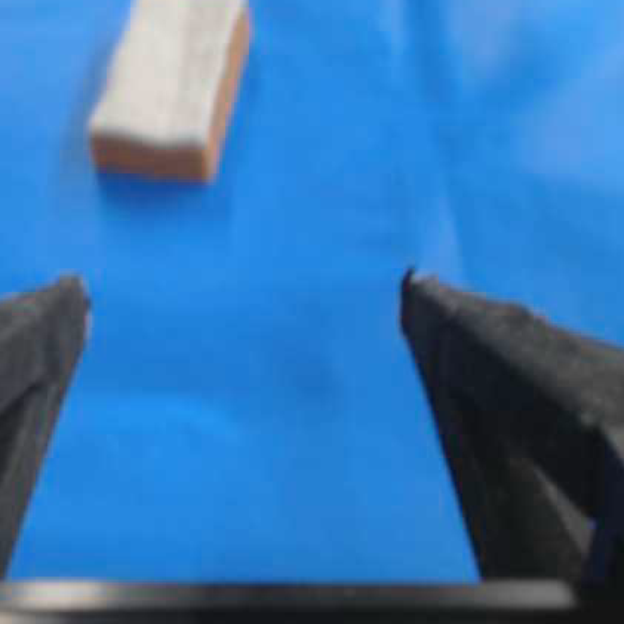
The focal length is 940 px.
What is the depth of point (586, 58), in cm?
48.2
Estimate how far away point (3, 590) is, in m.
0.08
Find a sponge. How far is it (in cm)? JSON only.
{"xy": [171, 57], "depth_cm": 44.3}
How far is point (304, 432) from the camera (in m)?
0.36
